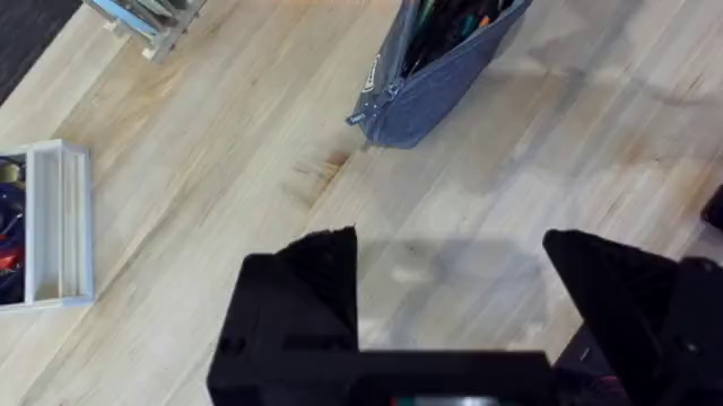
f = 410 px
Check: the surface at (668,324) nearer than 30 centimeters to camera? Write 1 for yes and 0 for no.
1
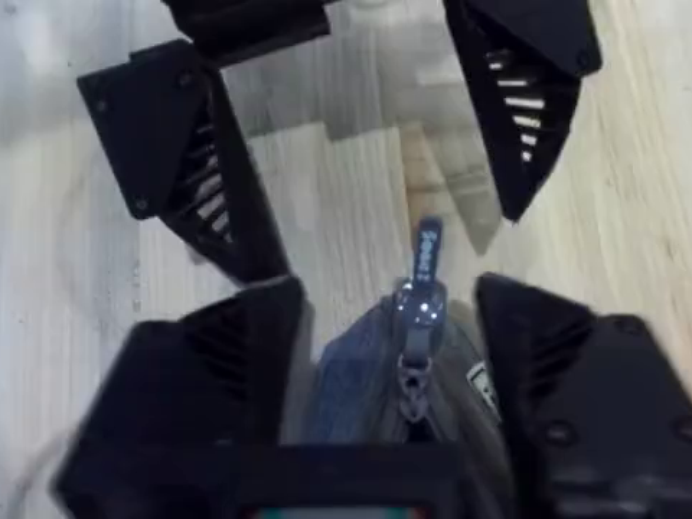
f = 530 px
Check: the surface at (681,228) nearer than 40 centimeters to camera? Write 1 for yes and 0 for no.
1
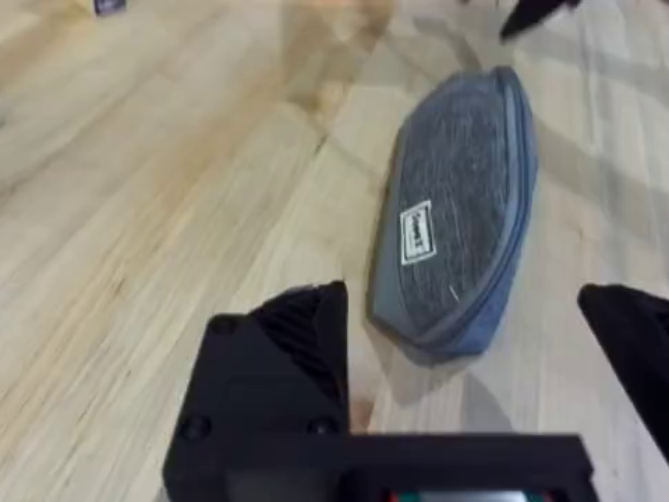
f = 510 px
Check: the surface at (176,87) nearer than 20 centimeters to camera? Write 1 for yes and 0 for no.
0
